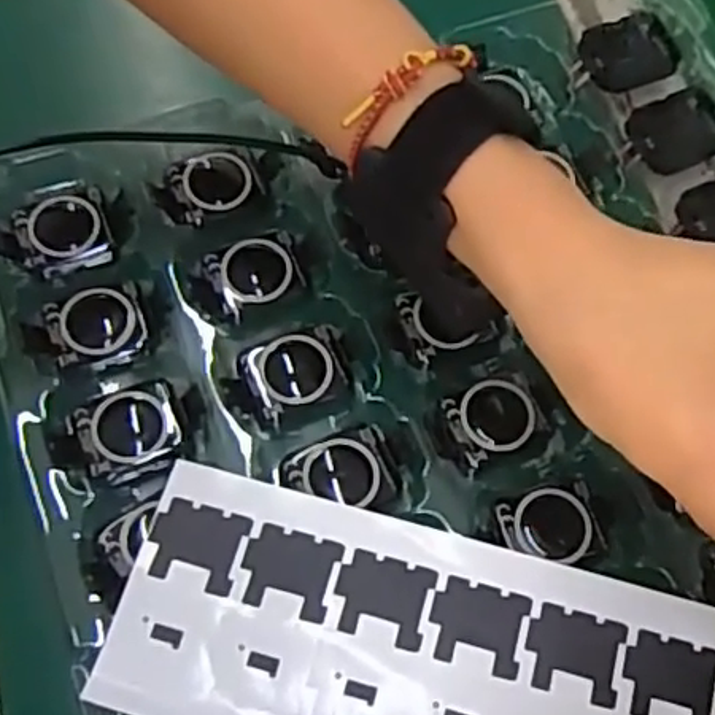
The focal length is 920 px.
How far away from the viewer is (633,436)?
23.9 cm

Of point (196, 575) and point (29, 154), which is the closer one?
point (196, 575)

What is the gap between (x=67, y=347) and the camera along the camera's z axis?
35.3cm

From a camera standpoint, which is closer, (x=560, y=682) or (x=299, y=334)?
(x=560, y=682)

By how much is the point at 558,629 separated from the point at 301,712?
8.9 centimetres

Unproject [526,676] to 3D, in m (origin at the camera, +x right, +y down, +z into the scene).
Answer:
(0.056, 0.105, 0.297)

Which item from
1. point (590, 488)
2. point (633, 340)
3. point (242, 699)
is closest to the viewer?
point (633, 340)

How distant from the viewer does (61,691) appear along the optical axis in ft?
0.95

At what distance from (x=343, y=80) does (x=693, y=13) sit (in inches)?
9.24

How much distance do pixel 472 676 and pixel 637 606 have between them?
0.06 meters

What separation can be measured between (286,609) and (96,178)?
19.4cm

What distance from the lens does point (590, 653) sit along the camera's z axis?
0.30 m

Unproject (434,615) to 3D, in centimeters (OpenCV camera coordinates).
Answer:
(2.6, 8.7, 30.4)

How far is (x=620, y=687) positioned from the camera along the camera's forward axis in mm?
296

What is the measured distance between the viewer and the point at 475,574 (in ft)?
1.02

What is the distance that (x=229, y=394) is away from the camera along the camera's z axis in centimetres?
34.4

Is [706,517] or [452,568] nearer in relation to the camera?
[706,517]

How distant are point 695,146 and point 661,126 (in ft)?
0.06

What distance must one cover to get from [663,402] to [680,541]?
111mm

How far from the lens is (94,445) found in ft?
1.10

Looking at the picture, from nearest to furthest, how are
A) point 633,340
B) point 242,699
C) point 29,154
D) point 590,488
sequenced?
point 633,340, point 242,699, point 590,488, point 29,154

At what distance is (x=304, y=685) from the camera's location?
29.5cm

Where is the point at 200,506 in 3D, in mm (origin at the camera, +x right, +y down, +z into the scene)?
(-54, 52, 320)
